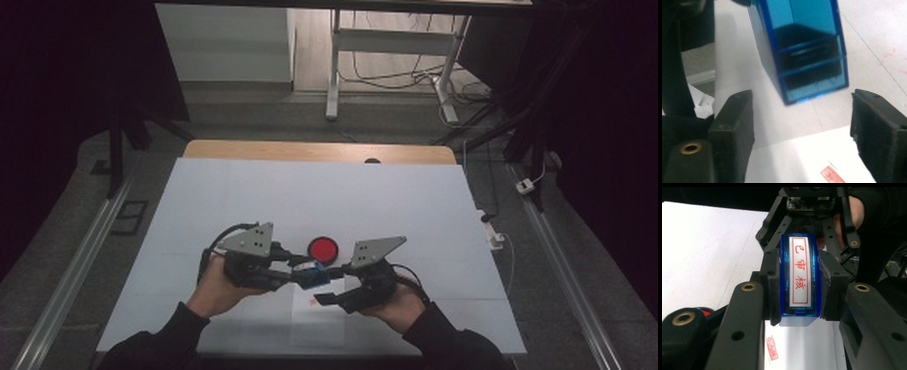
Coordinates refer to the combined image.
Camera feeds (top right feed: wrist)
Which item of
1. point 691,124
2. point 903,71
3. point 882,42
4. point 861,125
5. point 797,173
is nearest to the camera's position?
point 861,125

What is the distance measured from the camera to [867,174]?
185mm

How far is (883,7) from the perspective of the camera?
34.1 centimetres

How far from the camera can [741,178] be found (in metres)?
0.081

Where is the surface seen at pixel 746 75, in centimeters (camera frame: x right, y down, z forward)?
(-4.8, -2.0, 28.9)

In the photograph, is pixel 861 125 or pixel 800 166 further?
pixel 800 166

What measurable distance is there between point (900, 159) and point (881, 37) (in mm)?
256

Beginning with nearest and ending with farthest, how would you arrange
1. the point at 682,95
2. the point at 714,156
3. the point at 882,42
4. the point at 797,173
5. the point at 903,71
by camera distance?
the point at 714,156
the point at 797,173
the point at 903,71
the point at 882,42
the point at 682,95

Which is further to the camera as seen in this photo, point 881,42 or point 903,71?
point 881,42

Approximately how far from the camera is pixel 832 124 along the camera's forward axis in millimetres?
221

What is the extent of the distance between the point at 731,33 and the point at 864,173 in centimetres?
27.8

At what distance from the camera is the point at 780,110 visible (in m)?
0.243

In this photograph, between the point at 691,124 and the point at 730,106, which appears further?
the point at 691,124

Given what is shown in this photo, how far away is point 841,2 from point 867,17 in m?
0.058

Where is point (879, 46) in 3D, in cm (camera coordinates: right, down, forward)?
(11.6, -5.5, 28.5)

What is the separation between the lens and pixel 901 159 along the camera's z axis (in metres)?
0.073

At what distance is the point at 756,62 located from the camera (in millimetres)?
302

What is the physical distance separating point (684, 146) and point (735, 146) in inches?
0.61

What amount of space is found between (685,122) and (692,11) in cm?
15.9

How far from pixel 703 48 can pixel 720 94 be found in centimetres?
133.0

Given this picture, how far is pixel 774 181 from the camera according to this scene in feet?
0.634

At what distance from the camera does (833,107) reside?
0.235 metres

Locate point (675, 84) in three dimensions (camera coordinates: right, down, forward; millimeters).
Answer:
(-199, -13, 418)
